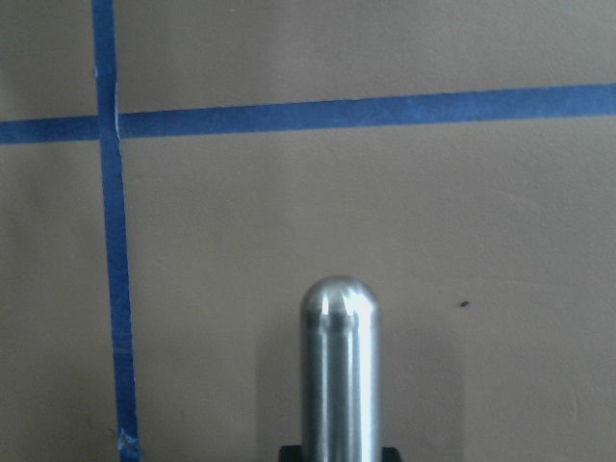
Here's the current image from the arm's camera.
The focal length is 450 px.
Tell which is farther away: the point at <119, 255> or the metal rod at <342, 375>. The point at <119, 255>.
